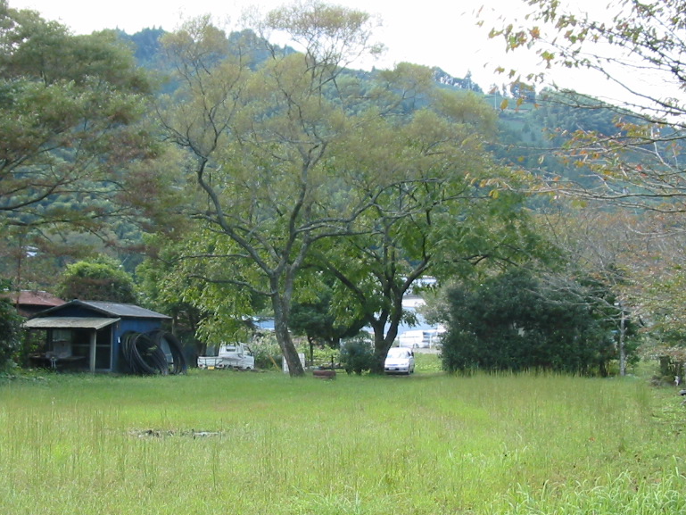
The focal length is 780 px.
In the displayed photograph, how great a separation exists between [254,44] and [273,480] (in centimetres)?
1931

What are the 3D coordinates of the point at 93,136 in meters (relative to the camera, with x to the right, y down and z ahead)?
(-6.02, -2.92, 18.69)

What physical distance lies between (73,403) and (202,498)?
25.8 feet

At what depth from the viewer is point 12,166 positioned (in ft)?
61.9

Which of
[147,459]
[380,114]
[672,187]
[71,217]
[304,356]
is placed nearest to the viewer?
[672,187]

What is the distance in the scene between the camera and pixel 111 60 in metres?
20.5

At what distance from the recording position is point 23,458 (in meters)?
7.45

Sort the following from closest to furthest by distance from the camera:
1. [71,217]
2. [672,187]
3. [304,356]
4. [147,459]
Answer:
[672,187] < [147,459] < [71,217] < [304,356]

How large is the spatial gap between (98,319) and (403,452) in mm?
21864

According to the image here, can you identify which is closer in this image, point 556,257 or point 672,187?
point 672,187

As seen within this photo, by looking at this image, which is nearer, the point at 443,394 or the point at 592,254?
the point at 443,394

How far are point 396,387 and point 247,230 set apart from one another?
27.0ft

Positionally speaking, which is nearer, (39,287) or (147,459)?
(147,459)

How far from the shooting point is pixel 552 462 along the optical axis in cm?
750

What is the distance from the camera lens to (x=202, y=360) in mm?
39966

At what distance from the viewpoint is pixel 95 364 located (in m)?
28.4

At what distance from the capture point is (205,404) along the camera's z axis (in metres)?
14.3

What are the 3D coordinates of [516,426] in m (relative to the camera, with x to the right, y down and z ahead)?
(2.23, 2.18, 10.23)

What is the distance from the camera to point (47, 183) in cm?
1922

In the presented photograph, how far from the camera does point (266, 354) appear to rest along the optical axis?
42.2 m

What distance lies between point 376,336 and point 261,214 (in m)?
6.72

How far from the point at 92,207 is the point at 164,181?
2.13 metres

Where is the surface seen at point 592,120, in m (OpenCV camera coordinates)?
(2.09, -1.14, 6.69)
